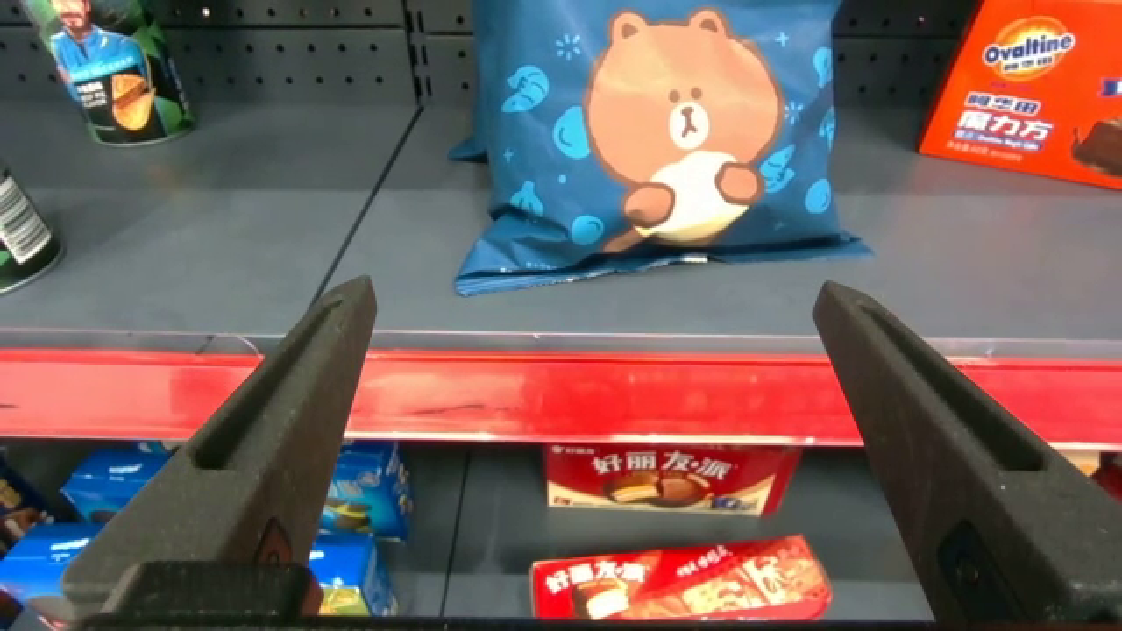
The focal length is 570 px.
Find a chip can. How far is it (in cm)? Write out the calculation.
Pixel: (99, 34)
Edges: (65, 85), (163, 35)
Size in pixels = √((163 - 65)² + (85 - 35)²) = 110 px
Physical size ≈ 7.1 cm
Depth = focal length × physical size / size in pixels = 570 × 7.1 / 110 = 36.8 cm
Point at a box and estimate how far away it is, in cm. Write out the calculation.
Pixel: (758, 579)
Edges: (532, 578), (826, 578)
Size in pixels = 826 - 532 = 294 px
Physical size ≈ 25.0 cm
Depth = focal length × physical size / size in pixels = 570 × 25.0 / 294 = 48.5 cm
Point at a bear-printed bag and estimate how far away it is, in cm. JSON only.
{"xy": [656, 116], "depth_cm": 26.1}
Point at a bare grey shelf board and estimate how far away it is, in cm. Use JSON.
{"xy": [994, 263], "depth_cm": 30.1}
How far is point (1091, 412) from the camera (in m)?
0.251
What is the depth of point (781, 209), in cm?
28.3
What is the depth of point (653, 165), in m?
0.270
